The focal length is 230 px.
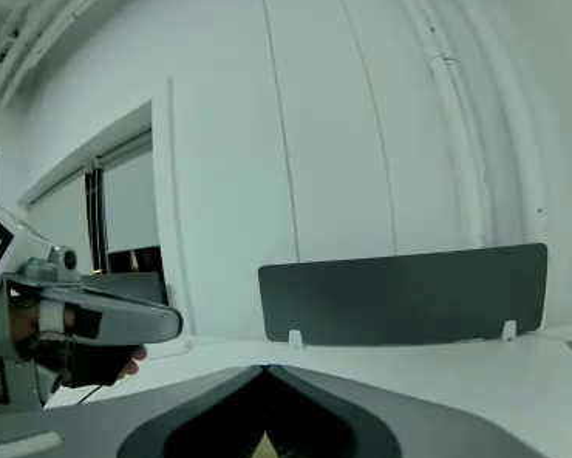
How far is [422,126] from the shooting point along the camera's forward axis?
653 millimetres

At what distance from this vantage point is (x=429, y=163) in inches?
25.54

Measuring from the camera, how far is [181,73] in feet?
2.915

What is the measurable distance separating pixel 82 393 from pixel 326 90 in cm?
113.9

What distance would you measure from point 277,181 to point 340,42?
556 mm

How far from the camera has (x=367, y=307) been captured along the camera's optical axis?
0.570 m

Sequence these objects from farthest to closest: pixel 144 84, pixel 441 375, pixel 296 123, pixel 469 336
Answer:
pixel 144 84, pixel 296 123, pixel 469 336, pixel 441 375

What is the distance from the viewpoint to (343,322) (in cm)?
58.9

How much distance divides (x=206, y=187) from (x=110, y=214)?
2.922ft

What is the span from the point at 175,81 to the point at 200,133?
0.334 m

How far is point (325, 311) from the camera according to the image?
1.973 ft

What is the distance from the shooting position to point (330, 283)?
595 millimetres

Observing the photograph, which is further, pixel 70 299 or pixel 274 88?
pixel 274 88

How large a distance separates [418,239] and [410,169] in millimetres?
208

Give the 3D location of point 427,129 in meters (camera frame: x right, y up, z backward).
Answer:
(0.435, 0.311, -0.650)

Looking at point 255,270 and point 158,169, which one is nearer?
point 255,270

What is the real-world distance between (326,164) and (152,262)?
1008mm

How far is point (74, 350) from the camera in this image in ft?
0.439

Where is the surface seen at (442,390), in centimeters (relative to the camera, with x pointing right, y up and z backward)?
(31.4, -30.3, -35.0)

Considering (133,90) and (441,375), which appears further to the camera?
(133,90)

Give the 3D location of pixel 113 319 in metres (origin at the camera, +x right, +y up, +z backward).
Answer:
(-0.119, -0.061, -0.129)

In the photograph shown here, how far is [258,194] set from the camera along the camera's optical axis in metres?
0.782

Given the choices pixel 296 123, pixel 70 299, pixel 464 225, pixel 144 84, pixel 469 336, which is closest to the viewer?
pixel 70 299
